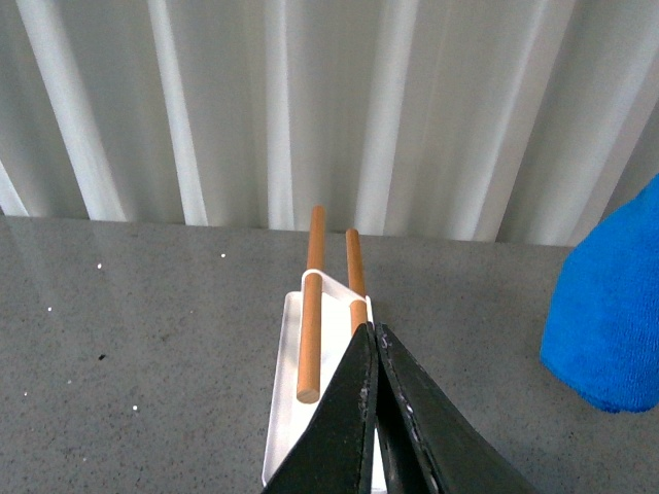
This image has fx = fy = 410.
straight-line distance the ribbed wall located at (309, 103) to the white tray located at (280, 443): 16.8 in
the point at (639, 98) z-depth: 21.1 in
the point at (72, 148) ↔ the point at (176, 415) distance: 17.7 in
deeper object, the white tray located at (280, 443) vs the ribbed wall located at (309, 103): The ribbed wall
